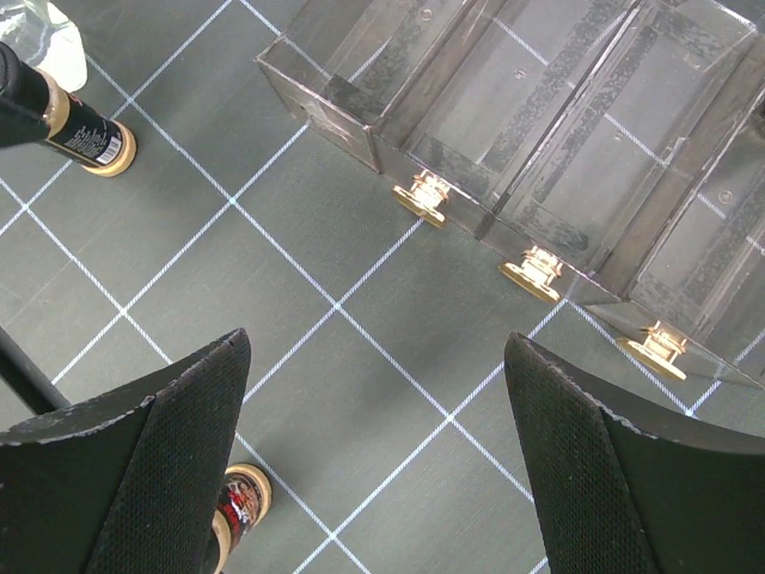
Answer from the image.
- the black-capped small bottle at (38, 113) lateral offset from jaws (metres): left by 0.184
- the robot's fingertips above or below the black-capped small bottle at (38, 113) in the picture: below
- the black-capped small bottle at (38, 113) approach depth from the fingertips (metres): 0.148
